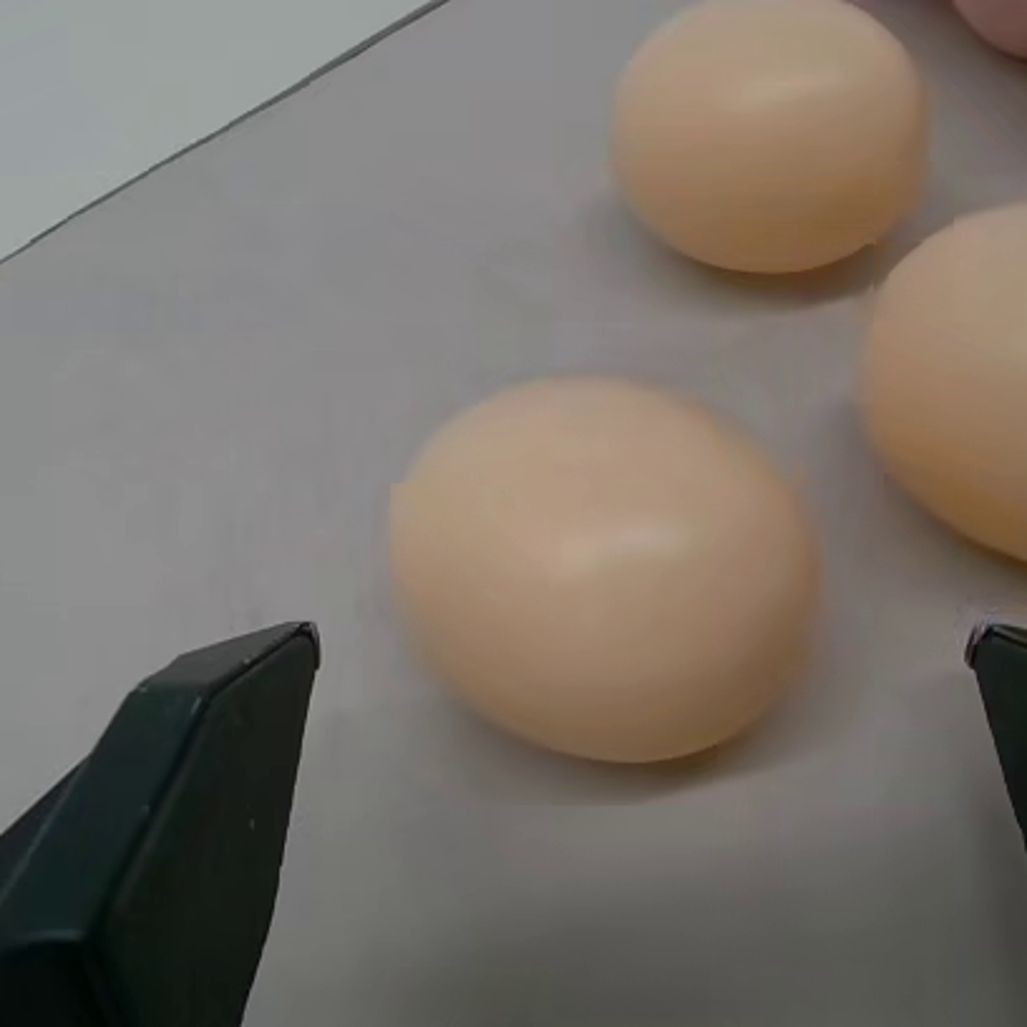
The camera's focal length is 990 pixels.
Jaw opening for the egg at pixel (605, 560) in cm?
4.2 centimeters
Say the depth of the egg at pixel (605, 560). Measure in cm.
9.0 centimeters
